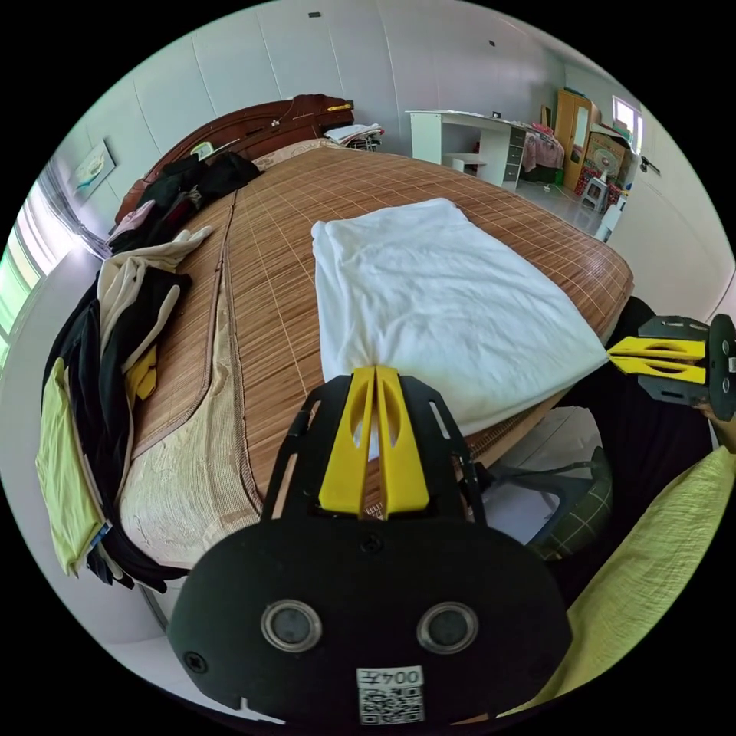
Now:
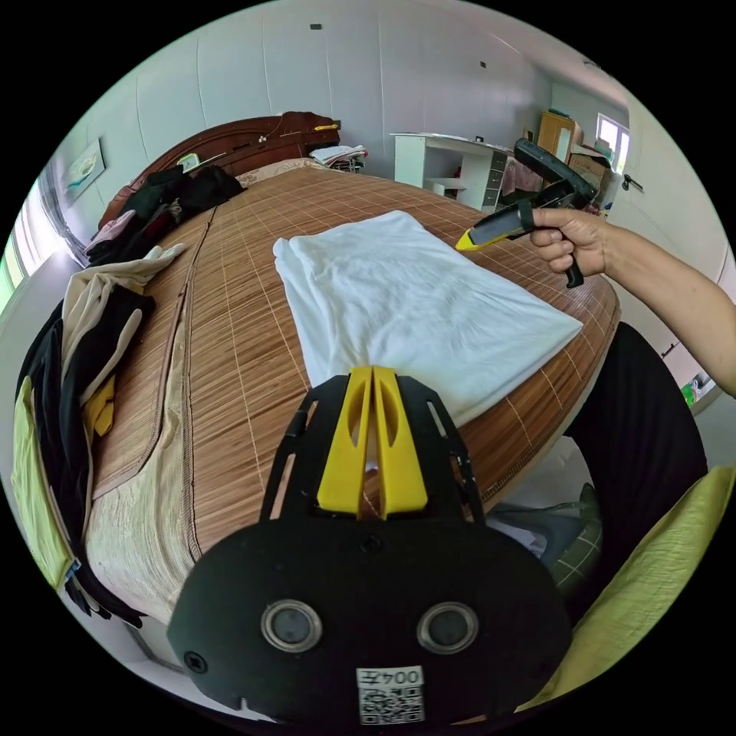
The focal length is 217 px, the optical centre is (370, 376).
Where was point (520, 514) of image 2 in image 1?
[535, 476]
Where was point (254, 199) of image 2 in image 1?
[274, 181]
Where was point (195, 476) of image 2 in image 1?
[247, 412]
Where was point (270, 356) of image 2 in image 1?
[311, 313]
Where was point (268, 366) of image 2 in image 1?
[311, 321]
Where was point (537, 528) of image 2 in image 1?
[550, 488]
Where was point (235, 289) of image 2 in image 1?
[272, 261]
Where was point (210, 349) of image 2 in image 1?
[254, 312]
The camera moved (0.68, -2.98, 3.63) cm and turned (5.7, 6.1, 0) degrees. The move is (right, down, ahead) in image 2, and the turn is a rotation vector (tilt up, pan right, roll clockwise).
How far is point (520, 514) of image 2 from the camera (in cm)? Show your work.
In image 1: (535, 476)
Lens distortion: too large to triangulate
Depth by eye: about 29.6 cm
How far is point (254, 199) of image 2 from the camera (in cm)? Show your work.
In image 1: (274, 181)
Lens distortion: too large to triangulate
Depth by eye: about 67.4 cm
